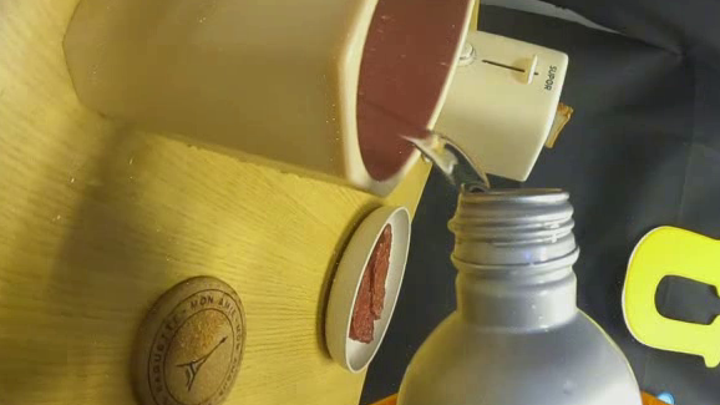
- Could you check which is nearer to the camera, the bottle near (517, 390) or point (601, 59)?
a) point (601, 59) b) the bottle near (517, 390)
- b) the bottle near (517, 390)
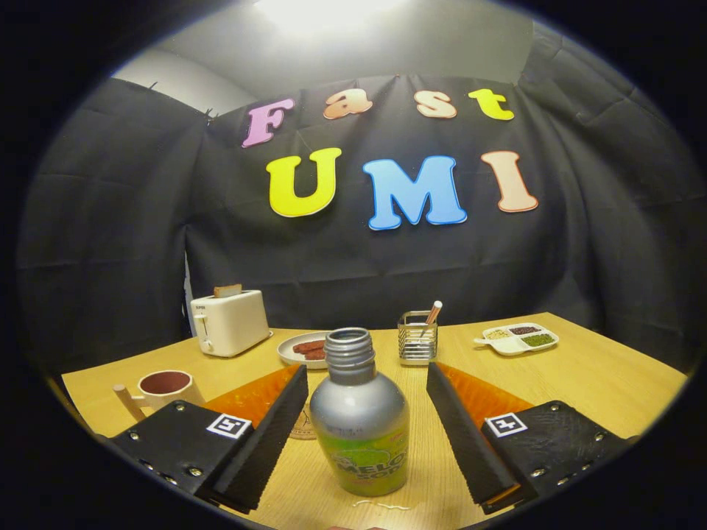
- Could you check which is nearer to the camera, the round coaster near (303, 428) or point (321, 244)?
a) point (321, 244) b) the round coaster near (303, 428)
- b) the round coaster near (303, 428)
